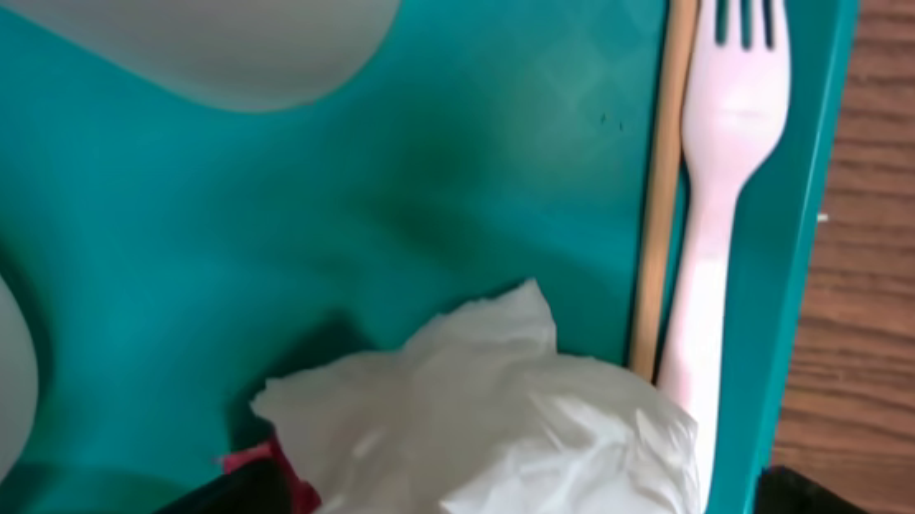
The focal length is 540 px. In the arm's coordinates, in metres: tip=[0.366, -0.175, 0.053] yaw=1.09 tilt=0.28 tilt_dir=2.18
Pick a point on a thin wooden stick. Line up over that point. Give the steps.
Thin wooden stick: at (665, 158)
Going straight down, the gripper lands at: (508, 443)
Gap right in the picture ≈ 0.042 m
Gap up in the picture ≈ 0.059 m
Picture right, in the arm's axes = (cos(yaw), sin(yaw)) = (cos(1.09), sin(1.09)) = (0.462, 0.887)
Picture up, in the arm's axes = (-sin(yaw), cos(yaw)) = (-0.887, 0.462)
Move = gap right · picture right + gap up · picture up = 0.042 · (0.462, 0.887) + 0.059 · (-0.887, 0.462) = (-0.033, 0.065) m
Target = tip + move = (0.366, -0.175) + (-0.033, 0.065) = (0.333, -0.110) m
Length of the move = √((-0.033)² + 0.065²) = 0.073 m
Lined up before moving (within 0.02 m)? 0.073 ≥ 0.02, so no
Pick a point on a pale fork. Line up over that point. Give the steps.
Pale fork: at (736, 109)
Going straight down, the gripper lands at: (508, 443)
Gap right in the picture ≈ 0.058 m
Gap up in the picture ≈ 0.071 m
Picture right, in the arm's axes = (cos(yaw), sin(yaw)) = (cos(1.09), sin(1.09)) = (0.462, 0.887)
Picture up, in the arm's axes = (-sin(yaw), cos(yaw)) = (-0.887, 0.462)
Move = gap right · picture right + gap up · picture up = 0.058 · (0.462, 0.887) + 0.071 · (-0.887, 0.462) = (-0.036, 0.084) m
Target = tip + move = (0.366, -0.175) + (-0.036, 0.084) = (0.330, -0.091) m
Length of the move = √((-0.036)² + 0.084²) = 0.091 m
Lined up before moving (within 0.02 m)? 0.091 ≥ 0.02, so no
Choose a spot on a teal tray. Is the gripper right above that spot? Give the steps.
Teal tray: at (229, 246)
Going straight down, the gripper lands at: (508, 443)
Gap right in the picture ≈ -0.067 m
Gap up in the picture ≈ 0.037 m
Picture right, in the arm's axes = (cos(yaw), sin(yaw)) = (cos(1.09), sin(1.09)) = (0.462, 0.887)
Picture up, in the arm's axes = (-sin(yaw), cos(yaw)) = (-0.887, 0.462)
Move = gap right · picture right + gap up · picture up = -0.067 · (0.462, 0.887) + 0.037 · (-0.887, 0.462) = (-0.064, -0.042) m
Target = tip + move = (0.366, -0.175) + (-0.064, -0.042) = (0.302, -0.217) m
Length of the move = √((-0.064)² + (-0.042)²) = 0.077 m
Lined up (within 0.02 m)? 0.077 ≥ 0.02, so no
